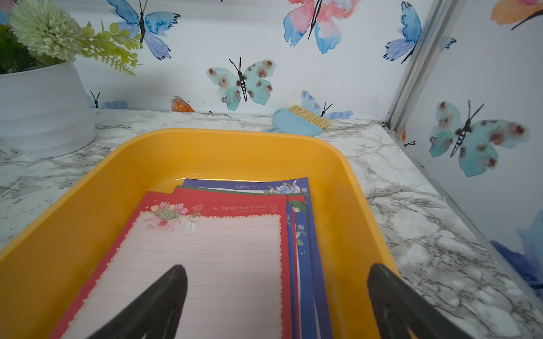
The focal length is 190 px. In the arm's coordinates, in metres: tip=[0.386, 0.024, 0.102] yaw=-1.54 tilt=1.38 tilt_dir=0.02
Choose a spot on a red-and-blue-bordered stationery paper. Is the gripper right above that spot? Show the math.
Red-and-blue-bordered stationery paper: pixel (206, 258)
Where the gripper would land: (267, 329)
Error right in the image: about -0.059 m
Error up in the image: about 0.050 m
Image right, in the arm's axes = (cos(yaw), sin(yaw)) = (cos(-1.54), sin(-1.54)) = (0.031, -1.000)
Image up, in the arm's axes = (-sin(yaw), cos(yaw)) = (1.000, 0.031)
Move = error right * image right + error up * image up = -0.059 * (0.031, -1.000) + 0.050 * (1.000, 0.031) = (0.048, 0.061) m
Target = tip + move = (0.386, 0.024) + (0.048, 0.061) = (0.434, 0.085) m
Length of the move = sqrt(0.048^2 + 0.061^2) = 0.078 m
Lined up (within 0.02 m)? 0.078 >= 0.02, so no
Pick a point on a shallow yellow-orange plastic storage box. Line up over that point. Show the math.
Shallow yellow-orange plastic storage box: pixel (220, 152)
Where the gripper would land: (267, 329)
Error right in the image: about -0.063 m
Error up in the image: about 0.150 m
Image right, in the arm's axes = (cos(yaw), sin(yaw)) = (cos(-1.54), sin(-1.54)) = (0.031, -1.000)
Image up, in the arm's axes = (-sin(yaw), cos(yaw)) = (1.000, 0.031)
Move = error right * image right + error up * image up = -0.063 * (0.031, -1.000) + 0.150 * (1.000, 0.031) = (0.148, 0.068) m
Target = tip + move = (0.386, 0.024) + (0.148, 0.068) = (0.534, 0.092) m
Length of the move = sqrt(0.148^2 + 0.068^2) = 0.163 m
Already lined up (within 0.02 m)? 0.163 >= 0.02, so no
